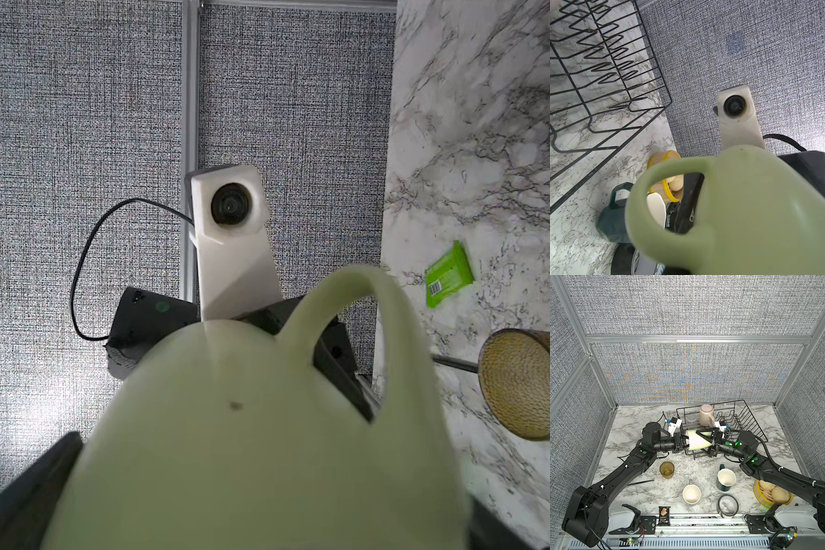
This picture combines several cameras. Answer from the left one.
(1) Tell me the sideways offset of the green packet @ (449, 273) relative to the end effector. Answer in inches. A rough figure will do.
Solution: Roughly 11 inches right for the green packet @ (449, 273).
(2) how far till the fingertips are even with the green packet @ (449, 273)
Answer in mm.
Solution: That'd be 294 millimetres.
